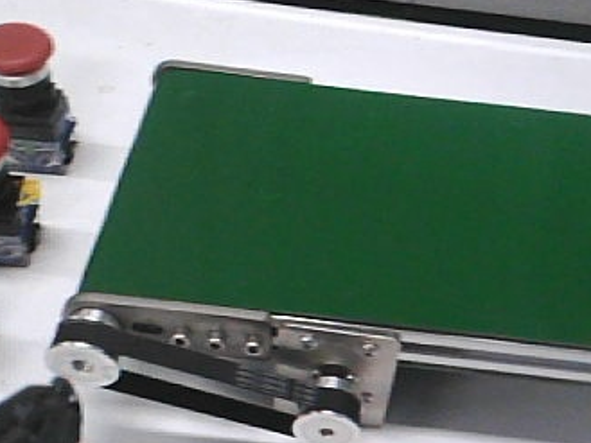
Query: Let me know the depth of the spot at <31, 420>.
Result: 9.6 cm.
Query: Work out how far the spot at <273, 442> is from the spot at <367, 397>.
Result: 4.7 cm.
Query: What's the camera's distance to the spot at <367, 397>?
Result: 37.2 cm.
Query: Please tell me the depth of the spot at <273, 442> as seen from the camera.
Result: 38.6 cm.
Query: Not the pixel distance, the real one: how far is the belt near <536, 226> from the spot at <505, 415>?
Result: 8.9 cm.
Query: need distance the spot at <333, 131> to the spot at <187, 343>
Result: 13.1 cm.
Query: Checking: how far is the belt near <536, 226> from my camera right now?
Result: 38.5 cm.
